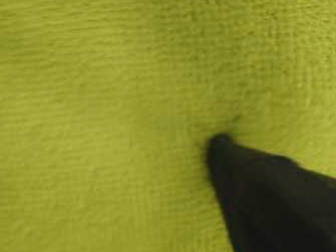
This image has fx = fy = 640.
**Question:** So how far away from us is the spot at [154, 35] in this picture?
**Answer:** The spot at [154, 35] sits about 134 mm away.

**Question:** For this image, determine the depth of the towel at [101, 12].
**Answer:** It's about 132 mm away.

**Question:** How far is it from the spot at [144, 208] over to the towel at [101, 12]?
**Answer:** About 45 mm apart.

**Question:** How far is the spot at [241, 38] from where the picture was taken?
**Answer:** It's about 136 mm away.

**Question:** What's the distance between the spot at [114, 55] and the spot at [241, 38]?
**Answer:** Estimated: 27 mm.

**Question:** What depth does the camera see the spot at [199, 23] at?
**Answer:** 134 mm or so.

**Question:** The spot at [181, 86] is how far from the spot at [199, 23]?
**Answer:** The distance is about 14 mm.

